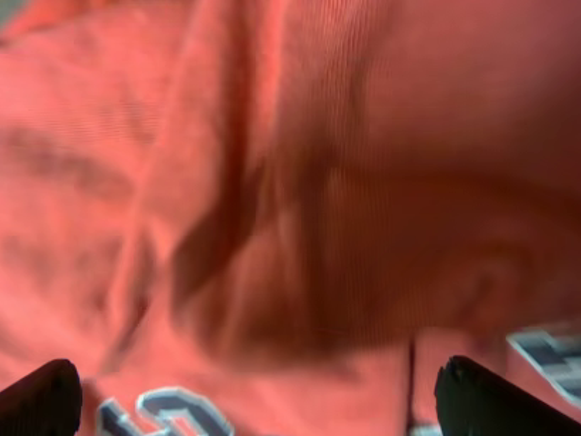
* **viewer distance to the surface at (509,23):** 8.9 cm
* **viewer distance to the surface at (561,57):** 8.9 cm
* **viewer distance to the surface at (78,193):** 11.4 cm
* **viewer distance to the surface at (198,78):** 9.9 cm
